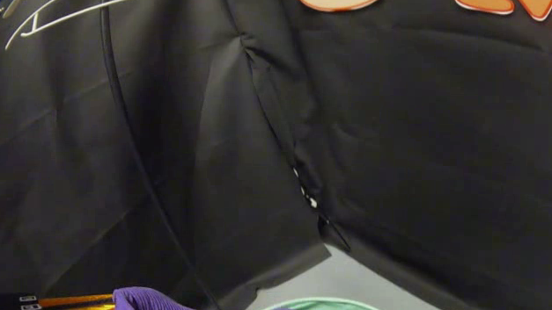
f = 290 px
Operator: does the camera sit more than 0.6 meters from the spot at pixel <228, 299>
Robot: Yes
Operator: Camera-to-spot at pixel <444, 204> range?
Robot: 0.617 meters
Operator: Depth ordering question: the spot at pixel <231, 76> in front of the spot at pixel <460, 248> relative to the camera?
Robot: No
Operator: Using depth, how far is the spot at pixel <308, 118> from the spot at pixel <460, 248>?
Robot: 0.636 meters
